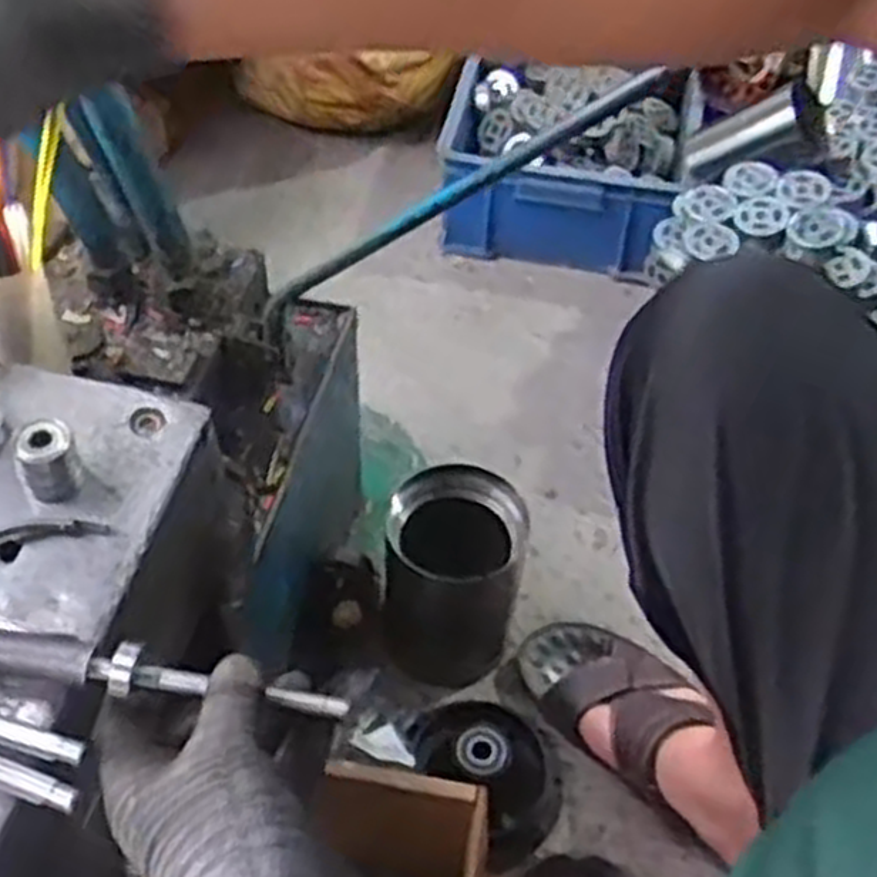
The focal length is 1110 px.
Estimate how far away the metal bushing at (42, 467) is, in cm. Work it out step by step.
Edge pixels: (46, 420), (46, 503)
True span ≈ 4.3 cm
Apparent span = 503 - 420 = 83 px
Depth = focal length × true span / apparent span = 1110 × 4.3 / 83 = 57.5 cm
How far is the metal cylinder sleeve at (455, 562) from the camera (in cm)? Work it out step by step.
Edge pixels: (469, 464), (432, 686)
True span ≈ 20.1 cm
Apparent span = √((469 - 432)² + (686 - 464)²) = 225 px
Depth = focal length × true span / apparent span = 1110 × 20.1 / 225 = 99.2 cm
